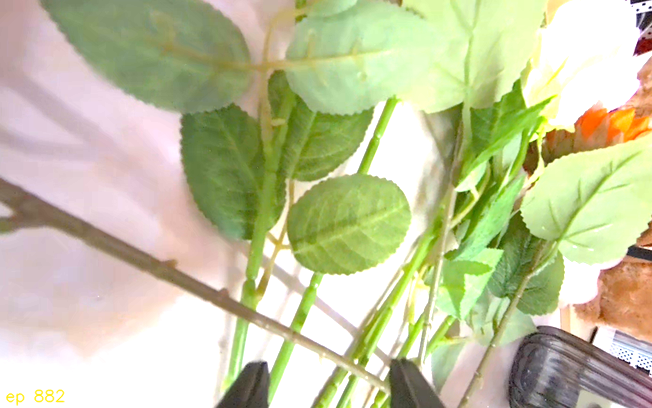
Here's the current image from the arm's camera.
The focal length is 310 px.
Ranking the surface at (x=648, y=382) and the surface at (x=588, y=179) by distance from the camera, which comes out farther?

the surface at (x=648, y=382)

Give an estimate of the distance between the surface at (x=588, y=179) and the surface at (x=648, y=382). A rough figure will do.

0.22m

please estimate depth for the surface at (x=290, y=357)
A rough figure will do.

0.14m

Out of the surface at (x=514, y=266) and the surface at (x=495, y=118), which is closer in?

the surface at (x=495, y=118)

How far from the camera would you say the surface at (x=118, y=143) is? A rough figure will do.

0.09m

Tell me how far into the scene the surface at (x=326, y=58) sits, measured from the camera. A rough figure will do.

0.10m

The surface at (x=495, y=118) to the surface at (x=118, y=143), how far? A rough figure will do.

0.15m

